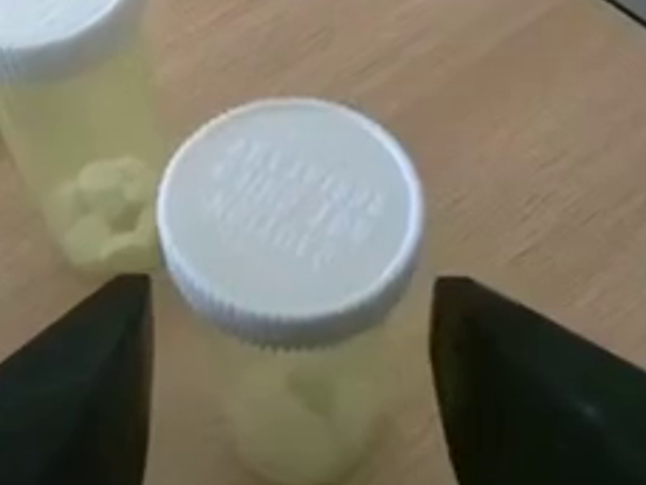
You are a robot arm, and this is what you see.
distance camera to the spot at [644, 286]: 16.1cm
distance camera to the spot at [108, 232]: 15.0cm
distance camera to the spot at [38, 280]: 15.9cm
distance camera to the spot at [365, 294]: 8.9cm
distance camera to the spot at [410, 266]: 9.2cm
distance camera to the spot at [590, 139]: 17.5cm
